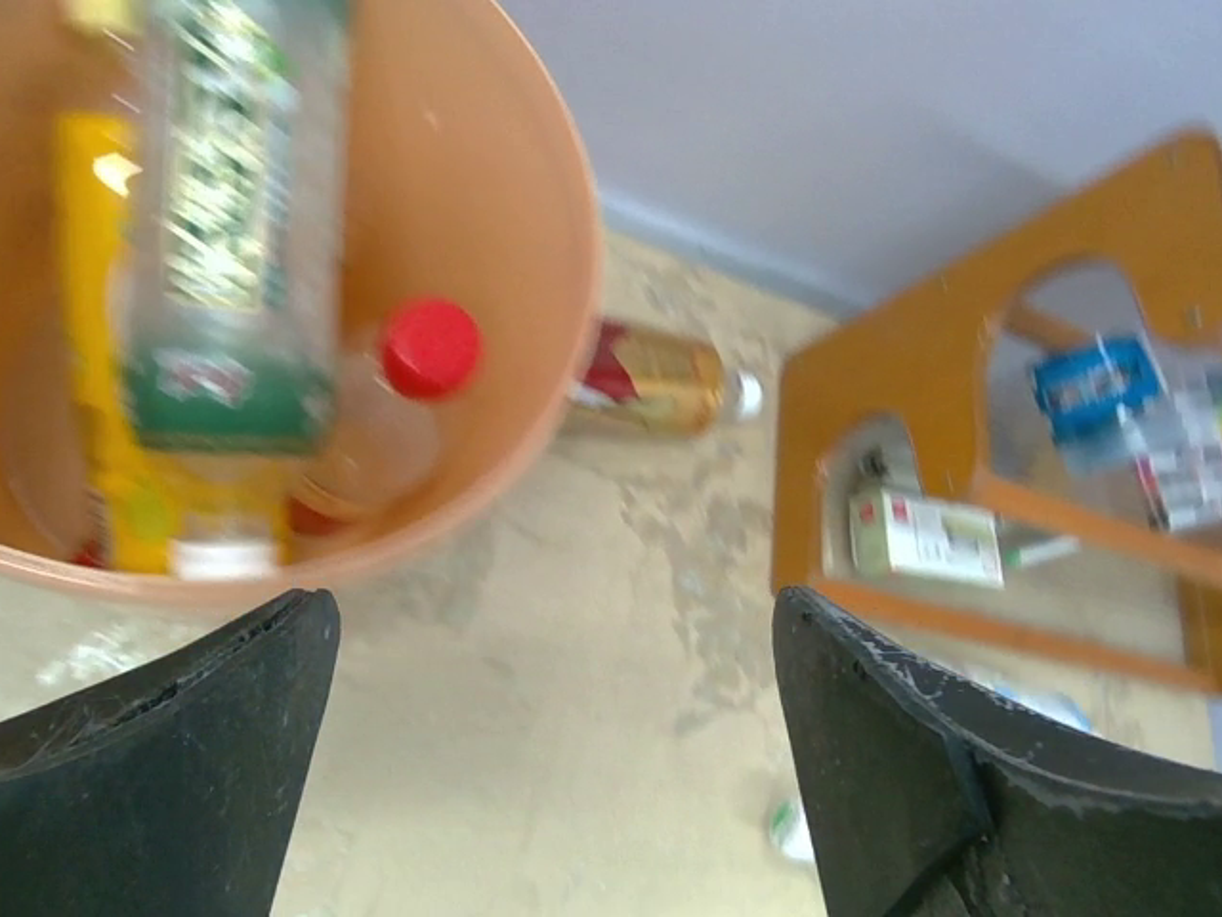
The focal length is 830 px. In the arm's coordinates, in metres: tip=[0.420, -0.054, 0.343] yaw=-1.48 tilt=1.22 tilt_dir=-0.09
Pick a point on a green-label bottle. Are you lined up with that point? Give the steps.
Green-label bottle: pixel (231, 230)
Spot straight below the gripper: (298, 701)
Error right in the image ≈ -0.064 m
Error up in the image ≈ 0.114 m
Image right, in the arm's axes = (cos(yaw), sin(yaw)) = (cos(-1.48), sin(-1.48)) = (0.091, -0.996)
Image up, in the arm's axes = (-sin(yaw), cos(yaw)) = (0.996, 0.091)
Move = error right · image right + error up · image up = -0.064 · (0.091, -0.996) + 0.114 · (0.996, 0.091) = (0.108, 0.074) m
Goal = tip + move = (0.420, -0.054) + (0.108, 0.074) = (0.528, 0.020) m
Length of the move = √(0.108² + 0.074²) = 0.131 m
Lined up (within 0.02 m)? 0.131 ≥ 0.02, so no
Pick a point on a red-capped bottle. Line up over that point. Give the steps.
Red-capped bottle: pixel (413, 381)
Spot straight below the gripper: (298, 701)
Error right in the image ≈ -0.007 m (measured parallel to the ground, though from here the point appears right of the landing spot)
Error up in the image ≈ 0.083 m
Image right, in the arm's axes = (cos(yaw), sin(yaw)) = (cos(-1.48), sin(-1.48)) = (0.091, -0.996)
Image up, in the arm's axes = (-sin(yaw), cos(yaw)) = (0.996, 0.091)
Move = error right · image right + error up · image up = -0.007 · (0.091, -0.996) + 0.083 · (0.996, 0.091) = (0.082, 0.015) m
Goal = tip + move = (0.420, -0.054) + (0.082, 0.015) = (0.502, -0.039) m
Length of the move = √(0.082² + 0.015²) = 0.083 m
Already lined up (within 0.02 m)? 0.083 ≥ 0.02, so no
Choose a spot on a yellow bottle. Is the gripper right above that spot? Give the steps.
Yellow bottle: pixel (96, 423)
Spot straight below the gripper: (298, 701)
Error right in the image ≈ -0.099 m
Error up in the image ≈ 0.085 m
Image right, in the arm's axes = (cos(yaw), sin(yaw)) = (cos(-1.48), sin(-1.48)) = (0.091, -0.996)
Image up, in the arm's axes = (-sin(yaw), cos(yaw)) = (0.996, 0.091)
Move = error right · image right + error up · image up = -0.099 · (0.091, -0.996) + 0.085 · (0.996, 0.091) = (0.076, 0.106) m
Goal = tip + move = (0.420, -0.054) + (0.076, 0.106) = (0.496, 0.052) m
Length of the move = √(0.076² + 0.106²) = 0.130 m
Lined up (within 0.02 m)? 0.130 ≥ 0.02, so no
